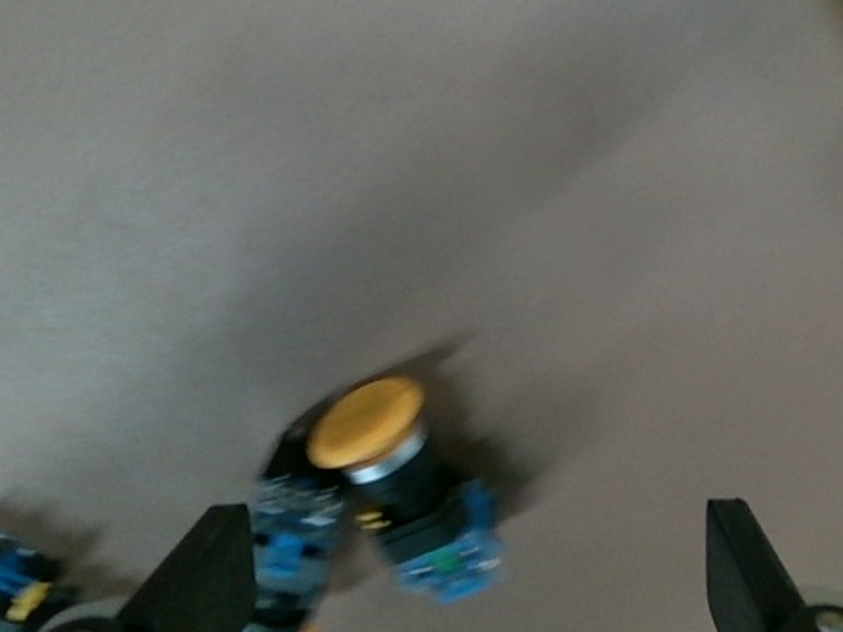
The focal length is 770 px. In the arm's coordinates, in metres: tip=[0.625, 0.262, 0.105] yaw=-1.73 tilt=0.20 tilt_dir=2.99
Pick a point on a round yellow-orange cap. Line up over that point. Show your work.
Round yellow-orange cap: at (369, 423)
Going straight down, the gripper lands at: (494, 311)
Gap right in the image: about -0.040 m
Gap up in the image: about -0.027 m
Image right, in the arm's axes = (cos(yaw), sin(yaw)) = (cos(-1.73), sin(-1.73)) = (-0.159, -0.987)
Image up, in the arm's axes = (-sin(yaw), cos(yaw)) = (0.987, -0.159)
Move = gap right * image right + gap up * image up = -0.040 * (-0.159, -0.987) + (-0.027) * (0.987, -0.159) = (-0.020, 0.044) m
New position = tip + move = (0.625, 0.262) + (-0.020, 0.044) = (0.605, 0.306) m
Distance to move = sqrt((-0.020)^2 + 0.044^2) = 0.048 m
Lined up before moving (within 0.02 m)? 0.048 >= 0.02, so no
